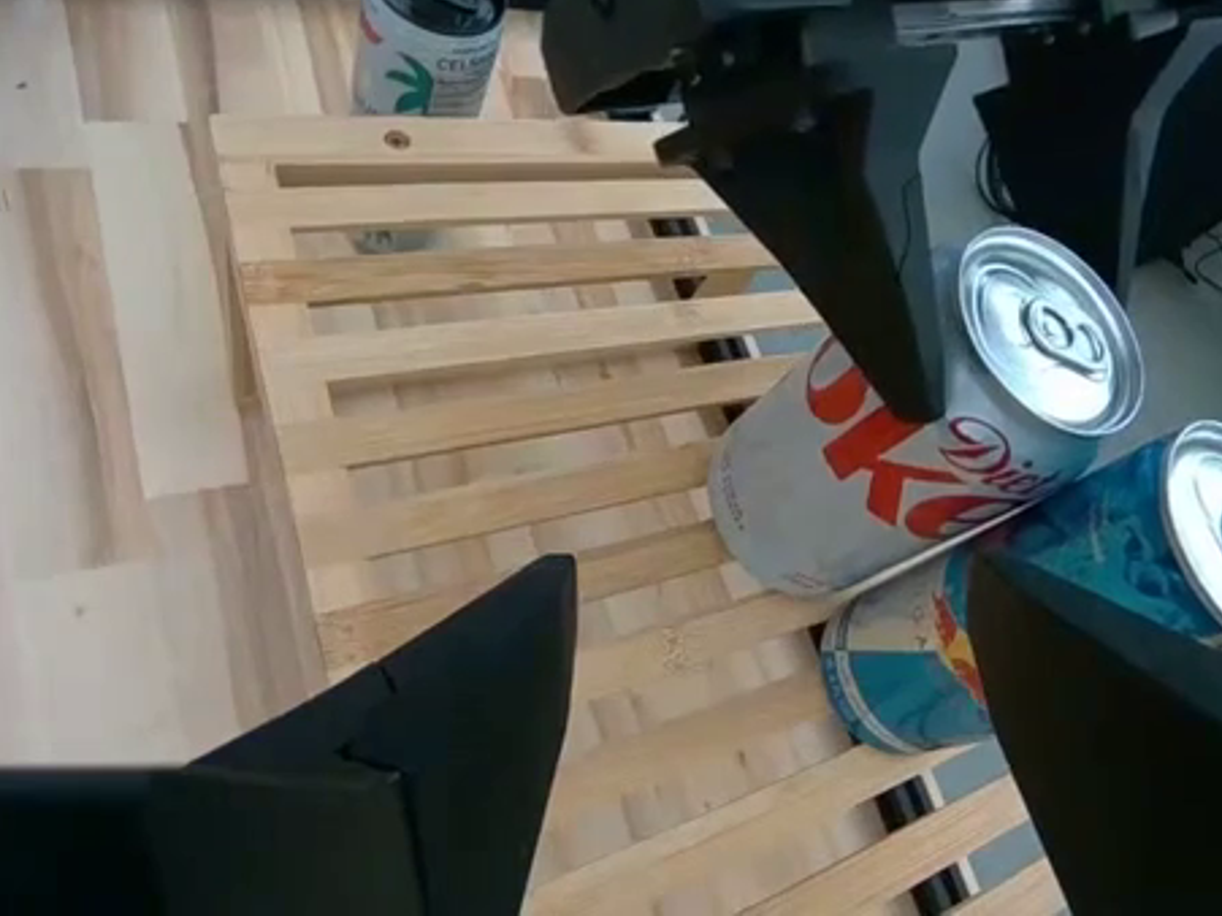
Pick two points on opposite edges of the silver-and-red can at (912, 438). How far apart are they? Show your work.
Real size ≈ 12.8 cm
Opposite edges: (745, 565), (1106, 292)
Size in pixels = √((1106 - 745)² + (565 - 292)²) = 453 px
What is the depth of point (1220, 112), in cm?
201.0
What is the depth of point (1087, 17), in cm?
20.2
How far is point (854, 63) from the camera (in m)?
0.144
